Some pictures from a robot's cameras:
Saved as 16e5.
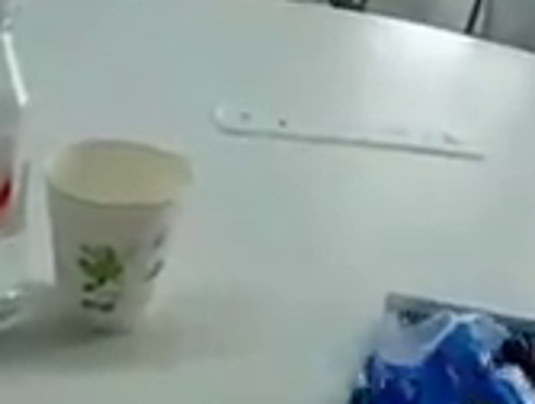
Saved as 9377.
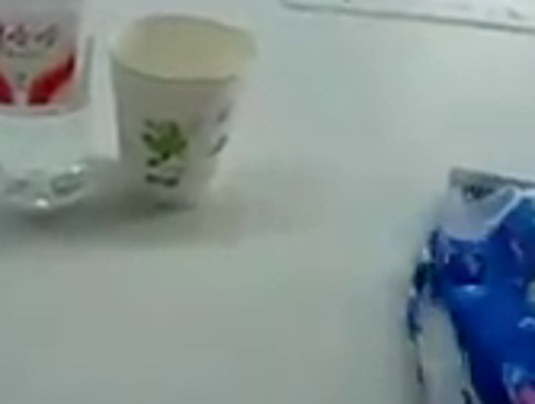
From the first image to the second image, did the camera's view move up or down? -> down
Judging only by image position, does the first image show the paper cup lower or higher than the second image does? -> lower
